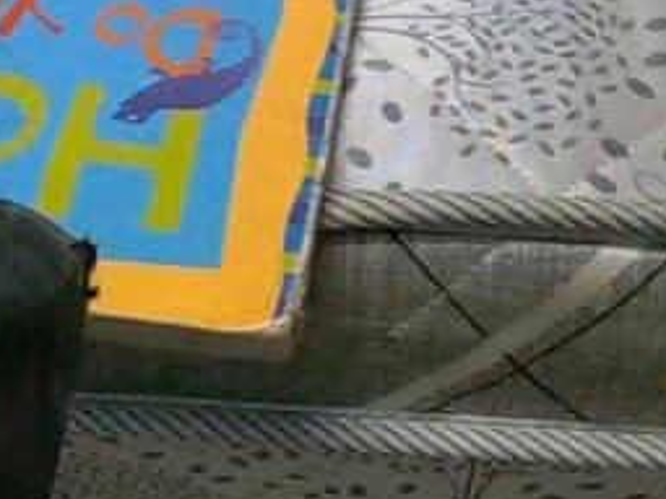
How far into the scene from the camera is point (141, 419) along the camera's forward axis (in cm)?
30.3

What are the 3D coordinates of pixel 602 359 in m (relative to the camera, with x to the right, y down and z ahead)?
(0.071, 0.029, 0.282)

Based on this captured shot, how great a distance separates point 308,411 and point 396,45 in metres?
0.11

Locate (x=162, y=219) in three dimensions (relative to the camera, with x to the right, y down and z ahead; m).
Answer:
(-0.041, -0.007, 0.257)

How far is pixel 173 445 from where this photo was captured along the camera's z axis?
0.32 m

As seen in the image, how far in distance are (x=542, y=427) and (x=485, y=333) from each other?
3.8 cm

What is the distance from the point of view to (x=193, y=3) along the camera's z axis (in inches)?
11.83

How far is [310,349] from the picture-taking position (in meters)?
0.29

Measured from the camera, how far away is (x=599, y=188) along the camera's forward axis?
0.28 meters

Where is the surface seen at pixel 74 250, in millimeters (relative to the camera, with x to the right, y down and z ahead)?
(-24, 0, 99)

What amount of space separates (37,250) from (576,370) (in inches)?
8.58

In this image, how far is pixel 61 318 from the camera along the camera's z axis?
0.297 ft

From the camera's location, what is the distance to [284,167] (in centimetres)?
26.7

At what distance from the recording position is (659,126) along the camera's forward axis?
286 millimetres

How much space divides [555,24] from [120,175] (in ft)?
0.43

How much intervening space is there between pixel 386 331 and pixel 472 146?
54 mm

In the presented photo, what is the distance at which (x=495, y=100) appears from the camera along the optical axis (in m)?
0.29

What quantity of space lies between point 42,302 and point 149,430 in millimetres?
227
